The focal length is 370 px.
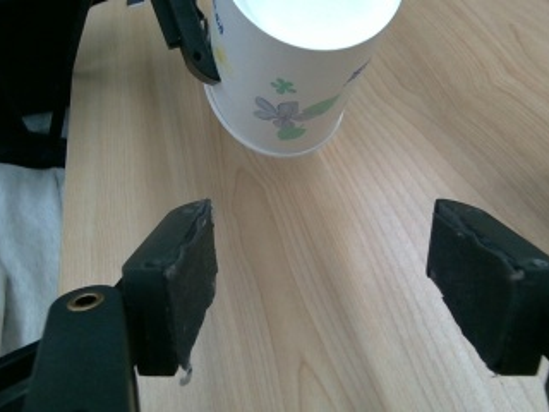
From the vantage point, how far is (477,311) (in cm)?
7.5

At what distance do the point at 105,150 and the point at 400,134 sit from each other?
21.8 cm

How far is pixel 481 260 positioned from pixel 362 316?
11.5 centimetres

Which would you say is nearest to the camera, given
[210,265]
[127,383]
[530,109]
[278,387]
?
[127,383]

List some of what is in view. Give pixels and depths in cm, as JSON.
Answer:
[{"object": "cup", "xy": [294, 69], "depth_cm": 11.7}]

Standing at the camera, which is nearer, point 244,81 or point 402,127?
point 244,81

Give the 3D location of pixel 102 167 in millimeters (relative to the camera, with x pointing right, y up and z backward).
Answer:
(-128, 29, -283)

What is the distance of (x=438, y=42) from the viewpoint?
0.28m

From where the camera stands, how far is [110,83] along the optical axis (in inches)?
13.51

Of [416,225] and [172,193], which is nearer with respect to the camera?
[416,225]

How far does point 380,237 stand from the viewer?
200mm

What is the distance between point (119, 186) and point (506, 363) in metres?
0.26

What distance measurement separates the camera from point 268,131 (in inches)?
6.19

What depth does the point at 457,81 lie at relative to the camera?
0.818 feet

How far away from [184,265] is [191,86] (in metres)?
0.27

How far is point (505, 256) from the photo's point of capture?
2.62 inches

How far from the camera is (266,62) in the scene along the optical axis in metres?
0.12

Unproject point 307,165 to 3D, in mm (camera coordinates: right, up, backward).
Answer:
(22, 26, -238)
